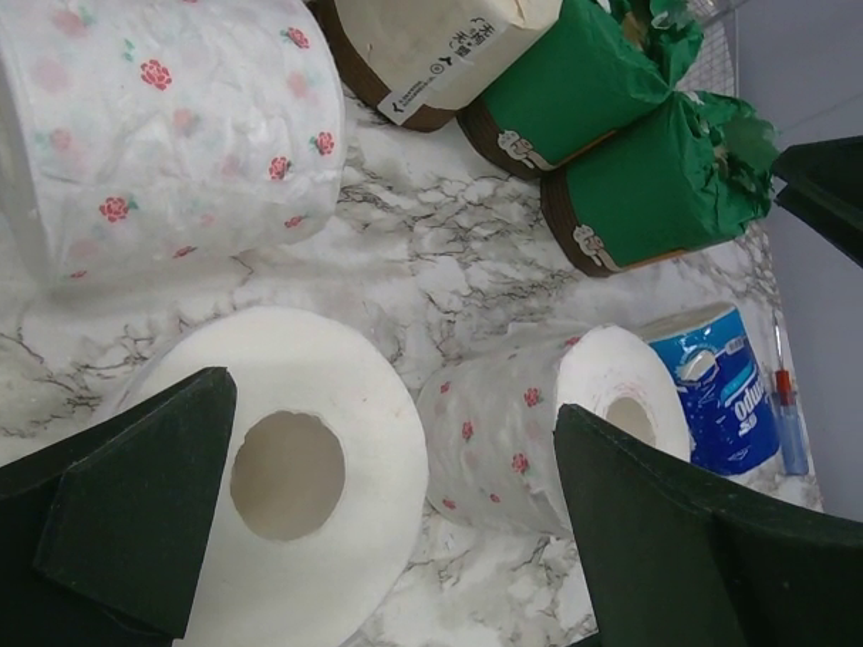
To get the blue pack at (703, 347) over to the rose-printed roll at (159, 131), would it have to move closer to the camera or farther from the camera?
Options: closer | farther
closer
Look at the blue pack: is the rose-printed roll to its left or its right in the photo?
Options: left | right
left
To reach the rose-printed roll, which vertical direction in the picture must the blue pack travel?
Options: up | down
up
